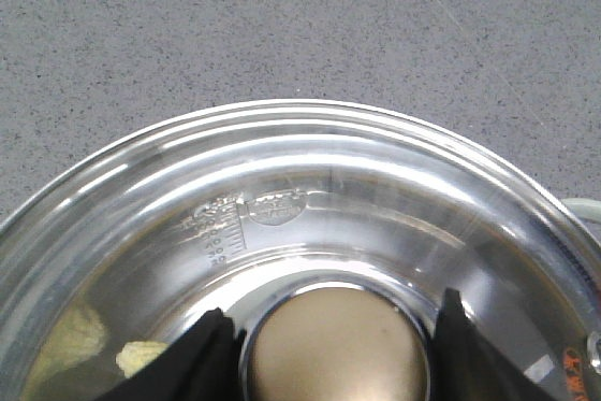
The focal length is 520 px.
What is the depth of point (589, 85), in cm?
43.8
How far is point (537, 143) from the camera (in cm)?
40.4
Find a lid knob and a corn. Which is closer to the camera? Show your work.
Lid knob: at (335, 392), depth ≈ 10.5 cm
Corn: at (137, 356), depth ≈ 21.8 cm
Comparison: 10.5 < 21.8
Answer: lid knob
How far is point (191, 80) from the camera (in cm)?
41.0
